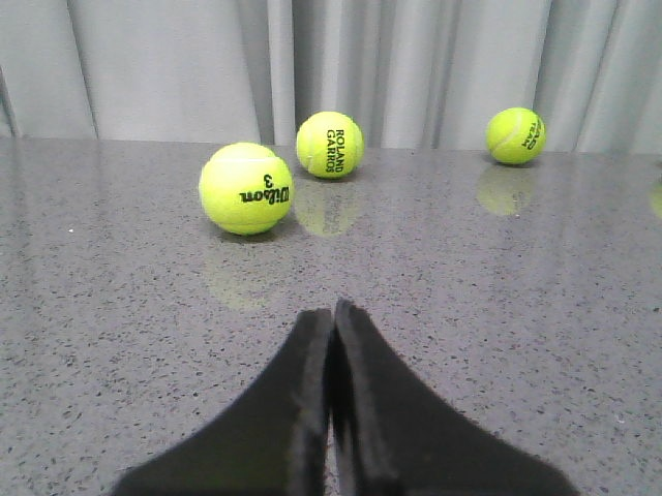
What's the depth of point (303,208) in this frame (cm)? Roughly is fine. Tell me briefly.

Measured from the camera, point (303,208) is 45 centimetres away.

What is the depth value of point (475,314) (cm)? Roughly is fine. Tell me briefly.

Relative to the camera, point (475,314) sits at a depth of 29 centimetres.

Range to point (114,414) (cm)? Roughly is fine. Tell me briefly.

Point (114,414) has a depth from the camera of 21 centimetres.

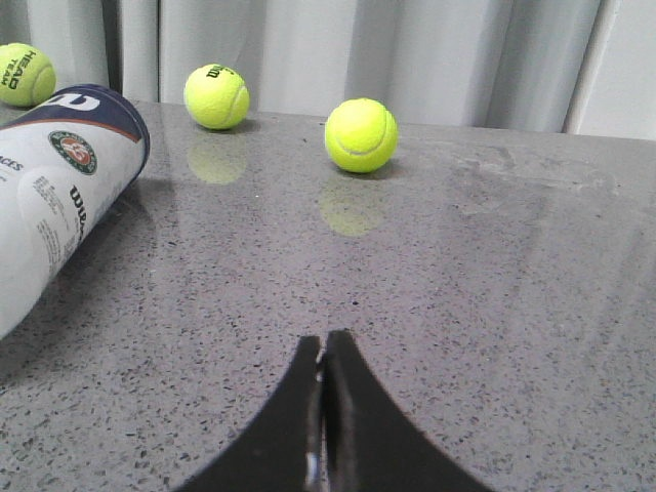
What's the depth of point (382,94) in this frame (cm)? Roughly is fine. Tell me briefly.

Measured from the camera, point (382,94) is 66 centimetres away.

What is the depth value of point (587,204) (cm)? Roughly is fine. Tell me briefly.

Relative to the camera, point (587,204) sits at a depth of 45 centimetres.

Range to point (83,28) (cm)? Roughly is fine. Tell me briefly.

Point (83,28) has a depth from the camera of 60 centimetres.

